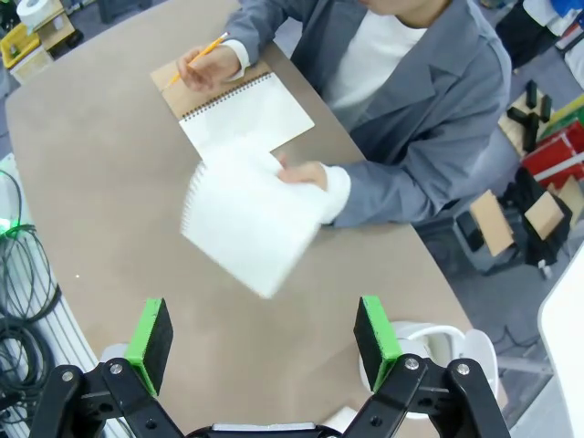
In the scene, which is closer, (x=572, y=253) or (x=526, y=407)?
(x=526, y=407)

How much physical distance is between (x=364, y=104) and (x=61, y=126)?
1.982 feet

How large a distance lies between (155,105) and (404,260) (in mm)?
542

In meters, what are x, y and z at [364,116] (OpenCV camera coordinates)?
(0.135, -0.210, 0.596)

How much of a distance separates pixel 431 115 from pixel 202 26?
51.1 centimetres

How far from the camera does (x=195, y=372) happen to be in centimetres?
48.1

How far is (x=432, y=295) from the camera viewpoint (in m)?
0.56

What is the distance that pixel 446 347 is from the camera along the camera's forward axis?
0.46m

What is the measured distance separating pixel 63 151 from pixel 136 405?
630 millimetres

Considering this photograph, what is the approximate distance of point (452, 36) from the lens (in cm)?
38.7

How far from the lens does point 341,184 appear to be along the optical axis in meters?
0.48

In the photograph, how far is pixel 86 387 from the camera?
0.266 feet

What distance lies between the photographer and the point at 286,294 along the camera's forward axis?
1.729 feet

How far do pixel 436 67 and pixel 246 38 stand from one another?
33.4 centimetres

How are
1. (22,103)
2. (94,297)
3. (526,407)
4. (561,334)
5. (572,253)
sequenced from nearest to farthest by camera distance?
(94,297), (22,103), (561,334), (526,407), (572,253)

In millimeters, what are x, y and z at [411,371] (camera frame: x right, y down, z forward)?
(36, 44, 90)

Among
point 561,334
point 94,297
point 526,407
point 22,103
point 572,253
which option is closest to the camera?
point 94,297

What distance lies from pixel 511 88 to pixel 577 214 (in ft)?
3.64

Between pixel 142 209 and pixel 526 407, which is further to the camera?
pixel 526 407

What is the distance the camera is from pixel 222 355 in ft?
1.62

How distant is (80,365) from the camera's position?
1.869ft

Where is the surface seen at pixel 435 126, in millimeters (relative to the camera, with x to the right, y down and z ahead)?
(229, -162, 484)
